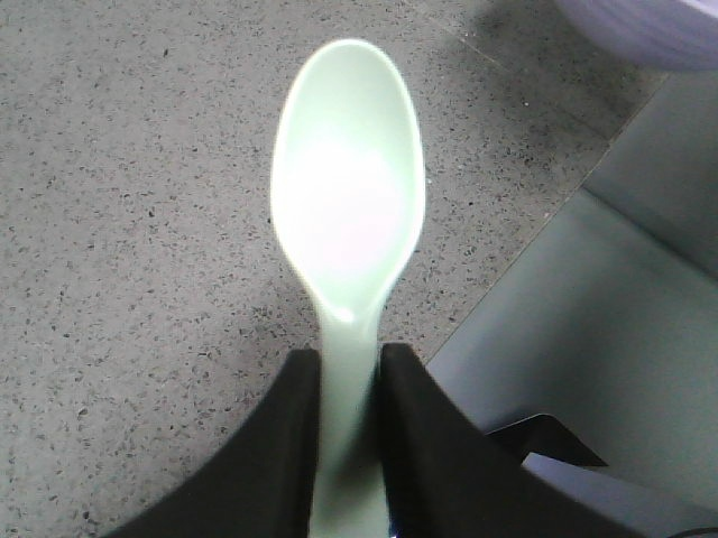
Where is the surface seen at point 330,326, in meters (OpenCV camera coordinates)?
(-0.003, 0.017, 0.116)

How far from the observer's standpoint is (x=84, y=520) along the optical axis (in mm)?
231

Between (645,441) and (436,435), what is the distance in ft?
3.80

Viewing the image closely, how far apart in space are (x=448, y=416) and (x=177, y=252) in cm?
22.9

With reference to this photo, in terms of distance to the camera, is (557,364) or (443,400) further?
(557,364)

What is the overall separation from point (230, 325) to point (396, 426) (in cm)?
19.2

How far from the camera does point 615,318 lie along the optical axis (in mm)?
1128

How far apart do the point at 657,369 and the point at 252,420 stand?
1.22m

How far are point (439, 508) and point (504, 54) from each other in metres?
0.37

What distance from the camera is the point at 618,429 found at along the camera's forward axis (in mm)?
1047

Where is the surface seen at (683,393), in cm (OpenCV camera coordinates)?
(65.2, 28.9, 108.2)

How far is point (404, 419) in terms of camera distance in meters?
0.09

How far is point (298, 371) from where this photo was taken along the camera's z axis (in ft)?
0.34

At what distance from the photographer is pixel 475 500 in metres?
0.07

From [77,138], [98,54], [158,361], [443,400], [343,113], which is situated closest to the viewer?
[443,400]

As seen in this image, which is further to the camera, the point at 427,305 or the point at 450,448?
the point at 427,305

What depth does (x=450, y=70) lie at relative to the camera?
37.1 cm

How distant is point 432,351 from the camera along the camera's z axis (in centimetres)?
27.8

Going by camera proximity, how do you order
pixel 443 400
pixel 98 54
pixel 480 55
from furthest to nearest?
1. pixel 480 55
2. pixel 98 54
3. pixel 443 400

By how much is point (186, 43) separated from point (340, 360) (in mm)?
312

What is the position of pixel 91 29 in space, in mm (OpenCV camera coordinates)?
(-165, -139, 363)

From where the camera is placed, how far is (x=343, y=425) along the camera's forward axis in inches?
4.29
